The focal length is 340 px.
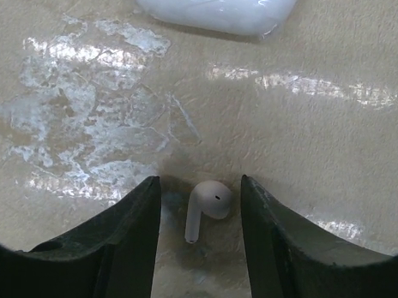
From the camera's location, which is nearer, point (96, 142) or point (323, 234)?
point (323, 234)

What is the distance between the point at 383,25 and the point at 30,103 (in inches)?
6.25

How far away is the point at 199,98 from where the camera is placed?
14.9cm

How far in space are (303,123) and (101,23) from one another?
0.324ft

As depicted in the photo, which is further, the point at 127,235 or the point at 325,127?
the point at 325,127

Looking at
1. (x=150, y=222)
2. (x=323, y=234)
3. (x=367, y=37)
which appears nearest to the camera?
(x=323, y=234)

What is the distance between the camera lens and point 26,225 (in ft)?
0.535

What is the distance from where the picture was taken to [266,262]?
8.8 cm

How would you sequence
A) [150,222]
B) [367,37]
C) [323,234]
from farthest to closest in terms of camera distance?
[367,37] > [150,222] > [323,234]

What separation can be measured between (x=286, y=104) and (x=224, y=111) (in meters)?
0.027

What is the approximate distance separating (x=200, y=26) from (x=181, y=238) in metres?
0.094

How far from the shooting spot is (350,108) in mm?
144

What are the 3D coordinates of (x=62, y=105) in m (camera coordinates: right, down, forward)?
(-0.062, -0.020, 0.154)

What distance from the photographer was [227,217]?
0.155 meters

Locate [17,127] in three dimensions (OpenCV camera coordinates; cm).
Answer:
(-8.4, -1.0, 15.7)

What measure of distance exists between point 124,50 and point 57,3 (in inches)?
1.45

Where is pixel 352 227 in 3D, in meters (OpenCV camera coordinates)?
(0.069, 0.035, 0.151)

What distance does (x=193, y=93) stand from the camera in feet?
0.488

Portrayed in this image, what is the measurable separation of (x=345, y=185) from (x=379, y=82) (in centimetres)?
4.7

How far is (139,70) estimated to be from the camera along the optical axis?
149 millimetres

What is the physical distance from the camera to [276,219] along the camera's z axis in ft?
0.308

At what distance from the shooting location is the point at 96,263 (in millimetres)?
61

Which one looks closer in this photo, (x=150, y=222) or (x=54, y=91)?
(x=150, y=222)
